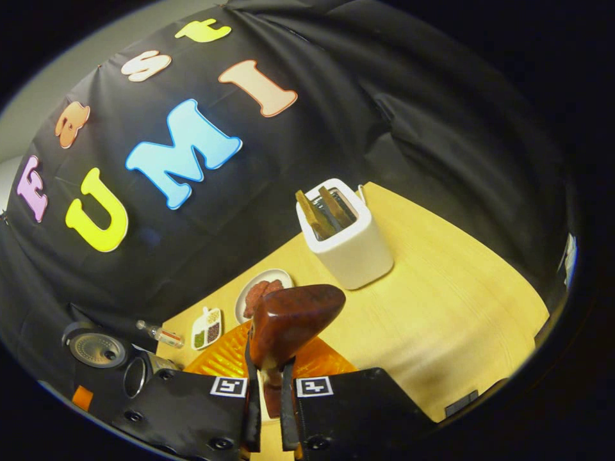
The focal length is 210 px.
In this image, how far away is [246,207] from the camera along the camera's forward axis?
69.8cm

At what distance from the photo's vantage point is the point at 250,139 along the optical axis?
0.615 meters

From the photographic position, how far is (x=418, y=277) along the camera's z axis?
1.121ft

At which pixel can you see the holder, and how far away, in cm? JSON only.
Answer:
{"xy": [345, 237], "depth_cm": 31.5}

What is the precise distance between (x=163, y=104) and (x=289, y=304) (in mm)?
815

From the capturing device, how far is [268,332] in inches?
2.66

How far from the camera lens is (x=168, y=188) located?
0.580 metres

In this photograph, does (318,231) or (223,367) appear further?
(318,231)

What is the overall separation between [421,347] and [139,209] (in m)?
0.901

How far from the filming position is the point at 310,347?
10.0 cm

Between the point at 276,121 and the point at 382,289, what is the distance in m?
0.653

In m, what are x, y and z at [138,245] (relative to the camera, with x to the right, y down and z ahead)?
(-0.641, 0.064, 0.593)

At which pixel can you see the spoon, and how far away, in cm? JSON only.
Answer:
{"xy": [294, 317], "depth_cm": 6.7}

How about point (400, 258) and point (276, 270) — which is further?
point (276, 270)

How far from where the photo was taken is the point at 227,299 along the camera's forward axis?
628 millimetres

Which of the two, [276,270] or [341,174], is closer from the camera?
[276,270]

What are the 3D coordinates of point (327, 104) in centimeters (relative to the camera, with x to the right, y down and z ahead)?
(9.5, -51.5, 61.5)

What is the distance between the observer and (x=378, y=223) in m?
0.511

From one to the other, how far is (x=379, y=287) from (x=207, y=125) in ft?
2.370

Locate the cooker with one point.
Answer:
[98, 349]
